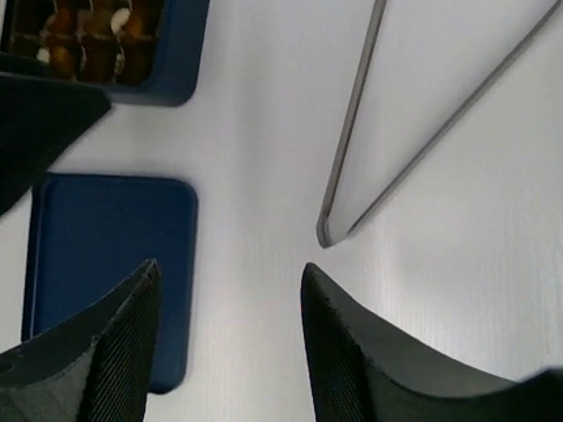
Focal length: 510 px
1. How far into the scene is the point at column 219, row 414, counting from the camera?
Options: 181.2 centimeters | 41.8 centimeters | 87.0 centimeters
41.8 centimeters
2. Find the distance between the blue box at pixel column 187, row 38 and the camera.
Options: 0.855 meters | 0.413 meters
0.413 meters
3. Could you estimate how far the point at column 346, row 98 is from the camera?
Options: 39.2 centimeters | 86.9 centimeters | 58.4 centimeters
39.2 centimeters
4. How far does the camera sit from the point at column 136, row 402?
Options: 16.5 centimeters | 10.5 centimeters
10.5 centimeters
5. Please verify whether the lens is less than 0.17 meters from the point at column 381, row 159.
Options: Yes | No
No
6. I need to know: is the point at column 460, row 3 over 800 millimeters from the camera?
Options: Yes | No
No
